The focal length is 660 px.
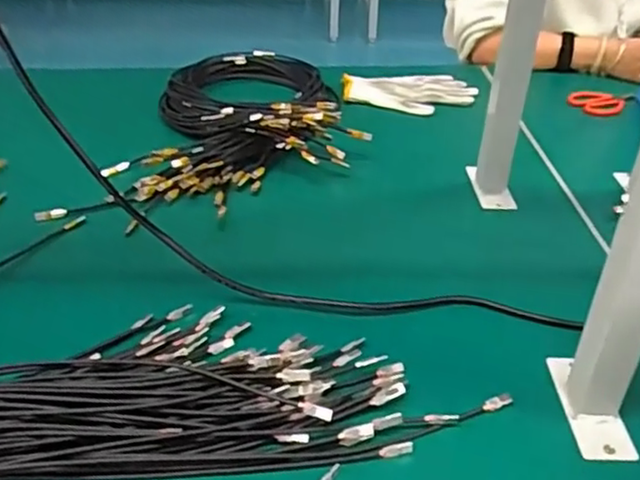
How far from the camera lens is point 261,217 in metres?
0.73

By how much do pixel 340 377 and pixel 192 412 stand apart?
0.11m

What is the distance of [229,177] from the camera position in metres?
0.78

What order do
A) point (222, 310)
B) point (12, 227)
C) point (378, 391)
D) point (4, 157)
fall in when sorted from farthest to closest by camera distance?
point (4, 157) → point (12, 227) → point (222, 310) → point (378, 391)

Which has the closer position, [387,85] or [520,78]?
[520,78]

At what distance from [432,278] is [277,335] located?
0.21m

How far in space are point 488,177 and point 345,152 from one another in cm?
17.5

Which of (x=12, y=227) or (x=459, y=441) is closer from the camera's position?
(x=459, y=441)

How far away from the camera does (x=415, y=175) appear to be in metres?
0.79

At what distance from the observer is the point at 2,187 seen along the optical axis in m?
0.78

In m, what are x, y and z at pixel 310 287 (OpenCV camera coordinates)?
(-0.010, 0.047, 0.656)

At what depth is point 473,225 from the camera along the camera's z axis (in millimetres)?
741

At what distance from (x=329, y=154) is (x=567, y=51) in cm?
55.9

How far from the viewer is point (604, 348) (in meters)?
0.45

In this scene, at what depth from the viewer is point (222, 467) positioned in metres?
0.47

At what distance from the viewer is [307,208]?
75.0 cm

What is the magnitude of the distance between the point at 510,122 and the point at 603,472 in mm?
390

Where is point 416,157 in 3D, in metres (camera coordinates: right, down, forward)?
(0.118, -0.101, 0.808)

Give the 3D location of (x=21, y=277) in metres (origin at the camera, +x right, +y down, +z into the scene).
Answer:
(-0.293, 0.037, 0.648)

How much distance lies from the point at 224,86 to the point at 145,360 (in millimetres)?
596

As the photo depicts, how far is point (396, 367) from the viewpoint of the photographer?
52.5cm

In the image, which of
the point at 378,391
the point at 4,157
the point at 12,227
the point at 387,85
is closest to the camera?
the point at 378,391

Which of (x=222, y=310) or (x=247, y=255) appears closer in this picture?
(x=222, y=310)
